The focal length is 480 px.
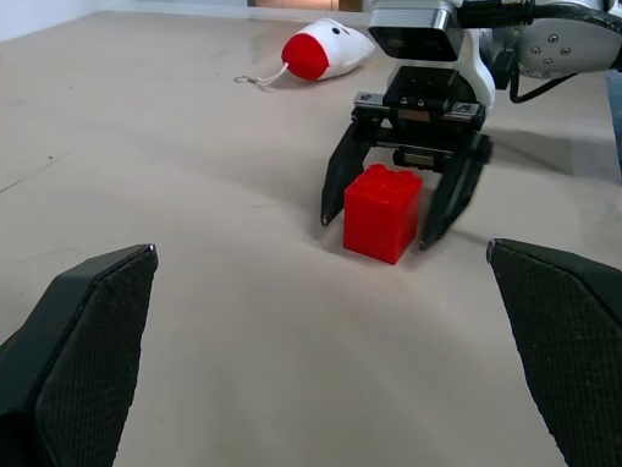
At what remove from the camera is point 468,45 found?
0.841 ft

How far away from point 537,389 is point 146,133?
0.382 metres

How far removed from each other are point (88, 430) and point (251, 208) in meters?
0.245

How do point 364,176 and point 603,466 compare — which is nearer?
point 603,466

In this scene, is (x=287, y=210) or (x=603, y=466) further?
(x=287, y=210)

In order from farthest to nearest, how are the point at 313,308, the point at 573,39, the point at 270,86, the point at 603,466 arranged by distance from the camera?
the point at 270,86
the point at 573,39
the point at 313,308
the point at 603,466

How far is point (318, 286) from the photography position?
24.9 cm

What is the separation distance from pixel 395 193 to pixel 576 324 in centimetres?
17.2

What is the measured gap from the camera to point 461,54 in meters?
0.260

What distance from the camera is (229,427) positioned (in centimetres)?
18.2

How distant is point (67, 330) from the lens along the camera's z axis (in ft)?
0.210

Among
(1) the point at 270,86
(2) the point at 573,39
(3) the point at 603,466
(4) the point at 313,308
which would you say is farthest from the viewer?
(1) the point at 270,86

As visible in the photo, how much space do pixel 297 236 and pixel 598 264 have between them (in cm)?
21.0

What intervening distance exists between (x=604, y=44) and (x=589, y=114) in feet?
0.449

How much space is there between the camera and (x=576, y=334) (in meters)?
0.076

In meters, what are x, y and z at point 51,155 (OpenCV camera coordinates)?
(-0.212, -0.064, 0.379)

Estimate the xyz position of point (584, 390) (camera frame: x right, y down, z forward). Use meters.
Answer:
(0.041, 0.023, 0.073)

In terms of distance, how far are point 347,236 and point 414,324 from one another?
2.46 inches

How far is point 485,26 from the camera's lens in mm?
230

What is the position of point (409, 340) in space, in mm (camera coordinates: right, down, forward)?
(44, 48, 219)

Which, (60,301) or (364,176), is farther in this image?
(364,176)

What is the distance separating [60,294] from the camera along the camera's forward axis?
0.071 meters

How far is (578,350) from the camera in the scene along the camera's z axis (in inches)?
2.94
